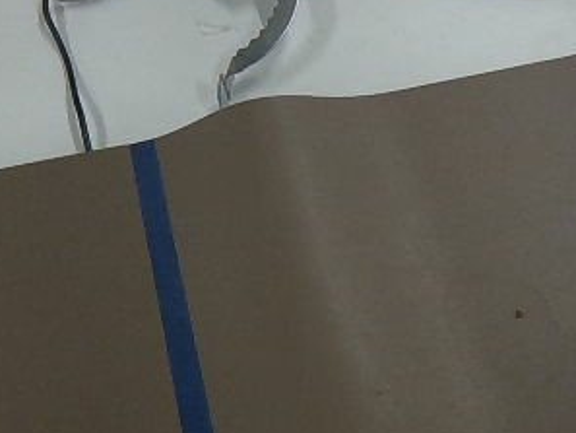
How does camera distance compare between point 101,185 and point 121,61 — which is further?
point 121,61

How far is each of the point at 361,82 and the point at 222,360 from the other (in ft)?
0.862

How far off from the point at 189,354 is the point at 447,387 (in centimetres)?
9.2

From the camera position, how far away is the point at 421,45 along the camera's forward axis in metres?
0.553

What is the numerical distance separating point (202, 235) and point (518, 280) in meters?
0.121

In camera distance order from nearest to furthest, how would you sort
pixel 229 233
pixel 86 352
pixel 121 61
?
pixel 86 352
pixel 229 233
pixel 121 61

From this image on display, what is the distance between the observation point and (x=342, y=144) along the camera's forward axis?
37.2cm

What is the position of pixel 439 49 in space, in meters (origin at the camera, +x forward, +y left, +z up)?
(0.552, -0.093, 0.102)

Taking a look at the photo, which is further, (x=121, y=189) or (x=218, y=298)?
(x=121, y=189)

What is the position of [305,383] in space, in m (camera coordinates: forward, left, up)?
(0.313, -0.006, -0.058)

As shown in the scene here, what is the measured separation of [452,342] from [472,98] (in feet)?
0.387

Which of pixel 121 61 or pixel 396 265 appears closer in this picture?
pixel 396 265

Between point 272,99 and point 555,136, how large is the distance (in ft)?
0.391

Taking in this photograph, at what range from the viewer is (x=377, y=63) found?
0.547 m

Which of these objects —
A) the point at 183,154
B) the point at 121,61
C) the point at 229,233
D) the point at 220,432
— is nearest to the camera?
the point at 220,432

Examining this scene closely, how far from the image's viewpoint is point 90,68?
554mm

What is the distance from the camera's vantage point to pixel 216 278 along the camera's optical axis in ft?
1.116

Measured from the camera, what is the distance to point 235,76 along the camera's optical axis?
0.545 metres

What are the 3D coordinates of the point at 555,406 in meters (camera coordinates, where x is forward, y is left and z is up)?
(0.302, -0.092, -0.066)

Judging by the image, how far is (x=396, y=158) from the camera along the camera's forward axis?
0.368m

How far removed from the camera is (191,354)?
32.3 cm

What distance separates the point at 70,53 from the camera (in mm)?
562

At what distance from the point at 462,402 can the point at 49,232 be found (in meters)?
0.169
